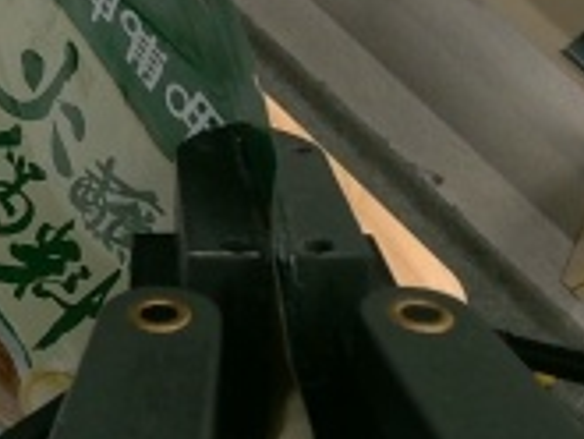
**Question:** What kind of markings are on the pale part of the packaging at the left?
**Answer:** It has dark green brush-style East Asian characters on it.

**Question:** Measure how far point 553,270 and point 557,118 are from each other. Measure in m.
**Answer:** 0.50 meters

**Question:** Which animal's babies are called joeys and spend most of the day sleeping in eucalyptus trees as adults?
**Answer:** The koala

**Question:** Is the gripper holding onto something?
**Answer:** Yes, part of the packaging.

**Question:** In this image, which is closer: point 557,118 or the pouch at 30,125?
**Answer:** The pouch at 30,125

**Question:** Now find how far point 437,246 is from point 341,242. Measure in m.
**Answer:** 1.45 meters

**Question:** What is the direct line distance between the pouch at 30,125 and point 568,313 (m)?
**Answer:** 1.58 meters

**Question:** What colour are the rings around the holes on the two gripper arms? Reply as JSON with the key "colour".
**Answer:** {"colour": "gold"}

